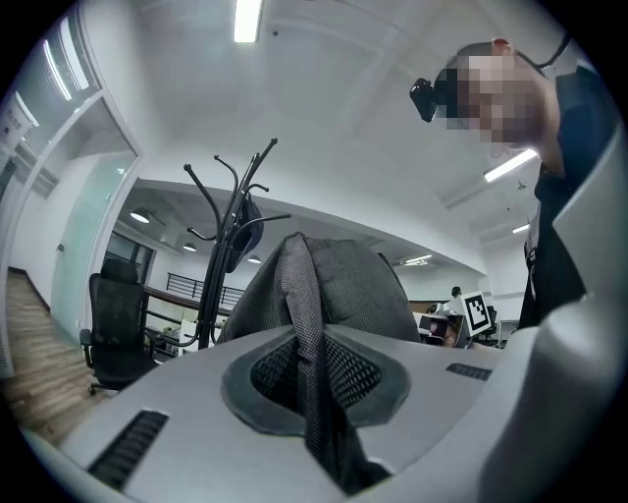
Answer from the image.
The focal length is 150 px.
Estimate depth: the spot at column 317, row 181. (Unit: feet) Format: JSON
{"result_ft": 5.7}
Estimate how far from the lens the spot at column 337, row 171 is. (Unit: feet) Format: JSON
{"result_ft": 6.2}
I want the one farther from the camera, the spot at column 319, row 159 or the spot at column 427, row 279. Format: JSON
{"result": "spot at column 427, row 279"}
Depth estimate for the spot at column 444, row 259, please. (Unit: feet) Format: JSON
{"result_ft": 8.1}
